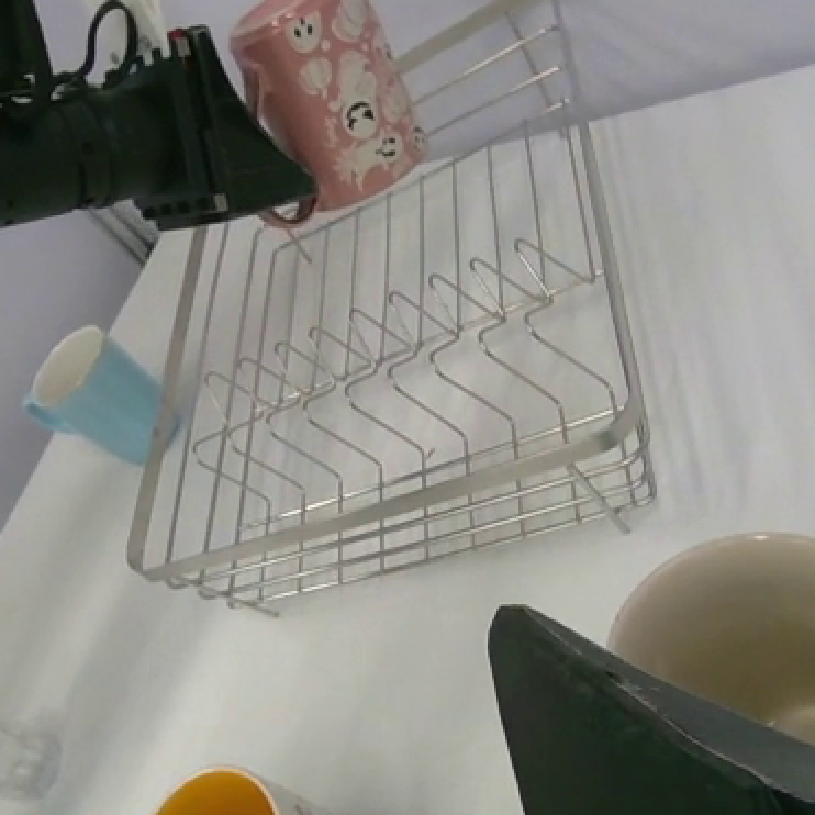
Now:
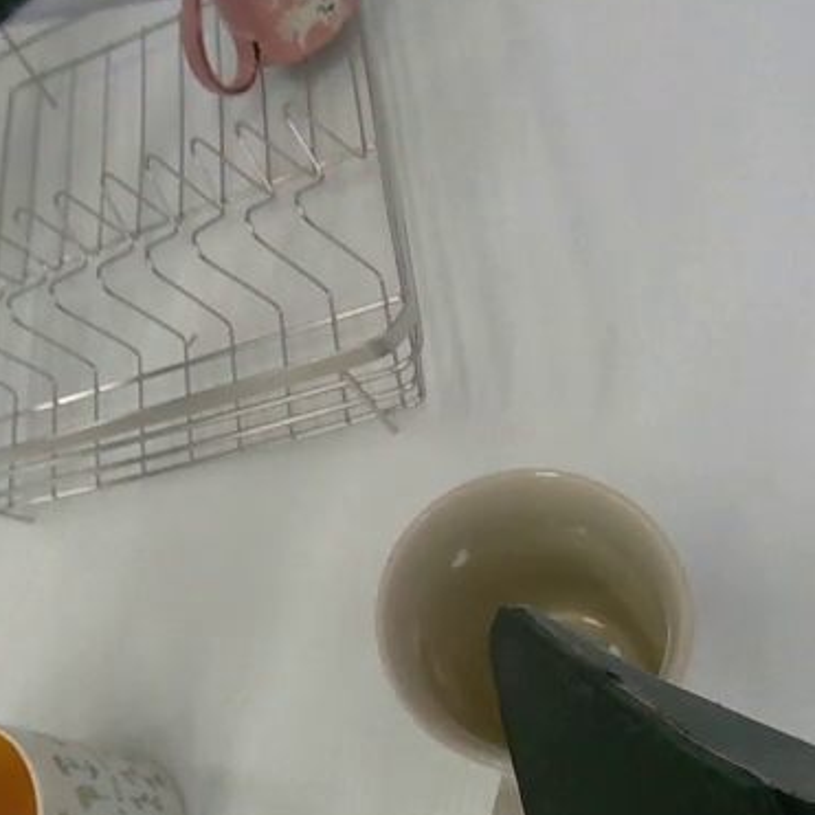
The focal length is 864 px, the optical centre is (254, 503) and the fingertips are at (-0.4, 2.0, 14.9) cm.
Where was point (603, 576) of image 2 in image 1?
out of view
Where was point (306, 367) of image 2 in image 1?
[534, 461]
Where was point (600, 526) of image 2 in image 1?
out of view
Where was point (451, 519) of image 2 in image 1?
[671, 591]
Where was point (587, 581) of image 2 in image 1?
out of view
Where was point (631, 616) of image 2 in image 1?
out of view
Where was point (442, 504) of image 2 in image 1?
[660, 574]
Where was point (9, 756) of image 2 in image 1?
[259, 801]
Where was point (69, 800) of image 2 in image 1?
out of view
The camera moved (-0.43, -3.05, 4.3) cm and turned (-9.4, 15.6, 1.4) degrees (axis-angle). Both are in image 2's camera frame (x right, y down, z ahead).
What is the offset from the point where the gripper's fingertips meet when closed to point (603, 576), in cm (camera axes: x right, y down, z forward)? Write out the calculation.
Same point in image 1: out of view, so can't triangulate
Depth ≈ 32.0 cm
Right of the camera = (x - centre x) * depth / focal length = (603 - 254) * 32.0 / 864 = 12.9 cm
Down from the camera = (y - centre y) * depth / focal length = (576 - 503) * 32.0 / 864 = 2.7 cm
From the fingertips = (right, down, depth) - fingertips = (12.9, 2.7, 32.0) - (-0.4, 2.0, 14.9) = (13.3, 0.7, 17.1) cm
Between the fingers? no
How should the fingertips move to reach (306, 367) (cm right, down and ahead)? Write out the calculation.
Same point in image 1: (534, 461)
Lens distortion: small
Corrected for the turn = (534, 461) rotated by (9.4, -15.6, -1.4) degrees = (290, 317)
Parallax in y = 317 - 367 = -50 px
Pixels from centre = 317 - 503 = -186 px
Depth = (focal length * move down - pixels from centre * move ahead) / parallax = (864 * (-3.05) - (-186) * 4.3) / (-50) = (-2635.2 - (-799.8)) / (-50) = -1835.4 / (-50) = 36.7 cm
Right of the camera = (x - centre x) * depth / focal length = (306 - 254) * 36.7 / 864 = 2.2 cm
Down from the camera = (y - centre y) * depth / focal length = (367 - 503) * 36.7 / 864 = -5.8 cm
From the fingertips = (right, down, depth) - fingertips = (2.2, -5.8, 36.7) - (-0.4, 2.0, 14.9) = (2.6, -7.8, 21.8) cm
Between the fingers? no
